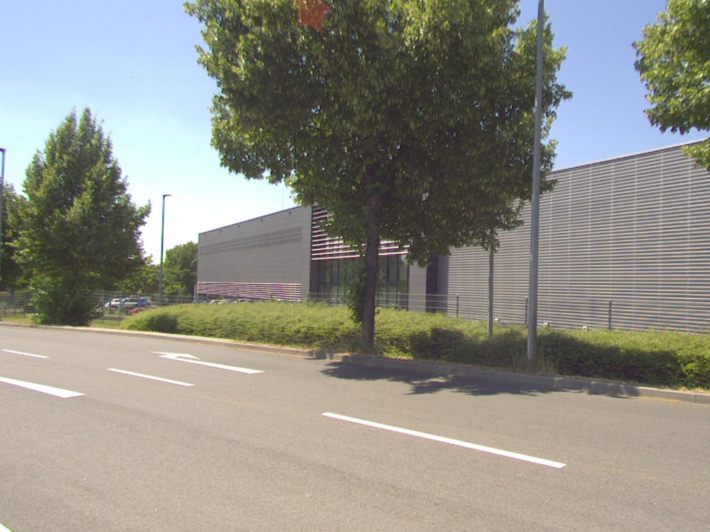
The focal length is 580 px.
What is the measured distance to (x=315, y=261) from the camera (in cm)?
5349

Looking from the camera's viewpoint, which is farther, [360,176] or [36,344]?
[36,344]

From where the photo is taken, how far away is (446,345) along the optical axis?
15383mm

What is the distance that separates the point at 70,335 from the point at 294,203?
34.6 ft

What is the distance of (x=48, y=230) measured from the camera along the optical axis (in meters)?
24.5

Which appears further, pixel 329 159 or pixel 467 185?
pixel 329 159

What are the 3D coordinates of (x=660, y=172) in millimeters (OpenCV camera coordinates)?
(12760, -3809, 22975)

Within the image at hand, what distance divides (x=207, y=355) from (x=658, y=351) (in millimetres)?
9830

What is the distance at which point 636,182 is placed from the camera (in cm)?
2397

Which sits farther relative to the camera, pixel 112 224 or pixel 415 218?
pixel 112 224

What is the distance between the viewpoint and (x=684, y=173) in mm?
21972

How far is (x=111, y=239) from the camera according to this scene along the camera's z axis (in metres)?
24.5

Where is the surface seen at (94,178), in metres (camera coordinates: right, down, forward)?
(-10.30, -3.40, 24.70)

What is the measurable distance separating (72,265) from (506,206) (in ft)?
66.9

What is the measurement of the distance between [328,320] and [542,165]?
441 inches

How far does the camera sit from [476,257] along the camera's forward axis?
3352cm

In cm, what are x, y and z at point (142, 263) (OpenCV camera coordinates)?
(-898, -9, 2610)

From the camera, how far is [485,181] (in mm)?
10234

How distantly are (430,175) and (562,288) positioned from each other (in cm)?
1858

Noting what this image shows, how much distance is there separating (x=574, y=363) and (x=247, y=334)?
1278 centimetres

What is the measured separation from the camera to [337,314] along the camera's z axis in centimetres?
2036

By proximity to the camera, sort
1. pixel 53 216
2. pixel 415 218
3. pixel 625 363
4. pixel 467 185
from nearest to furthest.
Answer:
pixel 467 185
pixel 625 363
pixel 415 218
pixel 53 216

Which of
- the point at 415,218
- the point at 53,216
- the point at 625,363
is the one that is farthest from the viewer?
the point at 53,216
